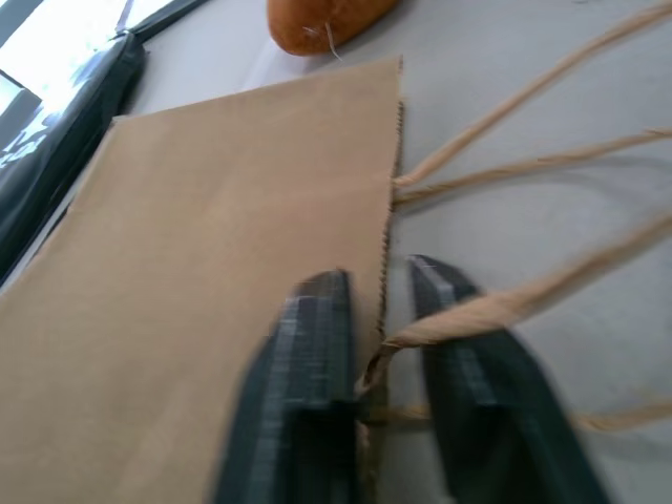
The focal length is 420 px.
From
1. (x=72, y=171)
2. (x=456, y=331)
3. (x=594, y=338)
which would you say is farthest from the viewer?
(x=72, y=171)

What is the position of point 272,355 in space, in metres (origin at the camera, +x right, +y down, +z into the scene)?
(-0.010, 0.017, 0.067)

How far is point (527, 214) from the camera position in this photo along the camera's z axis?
4.63 inches

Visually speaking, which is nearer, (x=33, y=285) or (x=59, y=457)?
(x=59, y=457)

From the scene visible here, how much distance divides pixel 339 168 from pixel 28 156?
41.0 centimetres

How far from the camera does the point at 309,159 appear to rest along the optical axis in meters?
0.149

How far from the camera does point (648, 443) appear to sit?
7.9 centimetres

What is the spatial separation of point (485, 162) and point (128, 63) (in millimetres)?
439

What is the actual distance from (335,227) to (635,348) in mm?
80

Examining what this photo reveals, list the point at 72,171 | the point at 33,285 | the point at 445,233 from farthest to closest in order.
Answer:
the point at 72,171 → the point at 33,285 → the point at 445,233

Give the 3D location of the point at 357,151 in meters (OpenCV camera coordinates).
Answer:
(0.007, -0.034, 0.141)

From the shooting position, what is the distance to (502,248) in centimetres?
11.6

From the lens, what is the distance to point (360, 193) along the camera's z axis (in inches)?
5.10

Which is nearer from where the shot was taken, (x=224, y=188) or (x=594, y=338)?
(x=594, y=338)

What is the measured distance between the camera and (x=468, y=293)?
71 mm

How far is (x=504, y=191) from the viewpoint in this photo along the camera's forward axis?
0.409 ft

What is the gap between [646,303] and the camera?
91 mm

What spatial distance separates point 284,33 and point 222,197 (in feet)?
0.368

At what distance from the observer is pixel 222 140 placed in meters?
0.182

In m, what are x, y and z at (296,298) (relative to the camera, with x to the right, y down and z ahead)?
(-0.008, 0.009, 0.079)

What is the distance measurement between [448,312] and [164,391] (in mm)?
86

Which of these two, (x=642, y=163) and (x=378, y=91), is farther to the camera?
(x=378, y=91)
